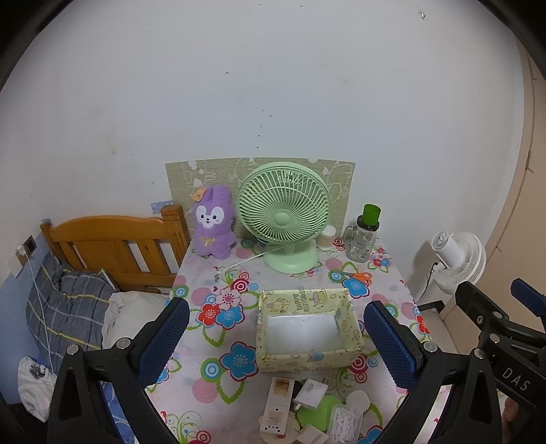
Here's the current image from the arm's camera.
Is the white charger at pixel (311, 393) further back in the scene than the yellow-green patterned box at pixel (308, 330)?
no
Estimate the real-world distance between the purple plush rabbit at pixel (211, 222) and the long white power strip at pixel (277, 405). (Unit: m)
0.502 m
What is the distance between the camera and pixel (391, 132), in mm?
526 mm
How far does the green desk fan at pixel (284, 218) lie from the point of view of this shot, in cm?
44.6 cm
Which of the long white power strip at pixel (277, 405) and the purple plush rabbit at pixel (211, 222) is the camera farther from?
the purple plush rabbit
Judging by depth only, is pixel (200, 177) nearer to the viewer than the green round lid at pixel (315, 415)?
no
